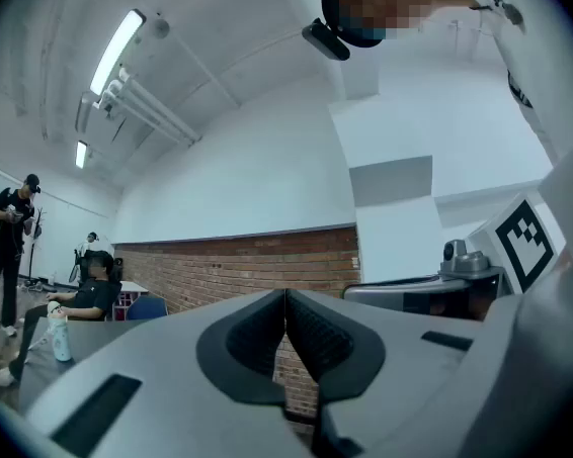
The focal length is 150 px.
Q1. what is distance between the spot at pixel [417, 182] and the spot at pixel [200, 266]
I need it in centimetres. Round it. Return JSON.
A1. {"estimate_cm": 180}

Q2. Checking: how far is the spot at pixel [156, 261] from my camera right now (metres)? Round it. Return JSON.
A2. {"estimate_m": 1.75}

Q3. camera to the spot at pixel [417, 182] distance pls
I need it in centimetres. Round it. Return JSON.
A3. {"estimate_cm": 64}

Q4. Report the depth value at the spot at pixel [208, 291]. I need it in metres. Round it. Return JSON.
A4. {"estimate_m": 1.27}

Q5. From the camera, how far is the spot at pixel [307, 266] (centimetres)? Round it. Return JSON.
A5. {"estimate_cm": 102}

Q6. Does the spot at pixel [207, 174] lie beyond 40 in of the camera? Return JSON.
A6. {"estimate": true}

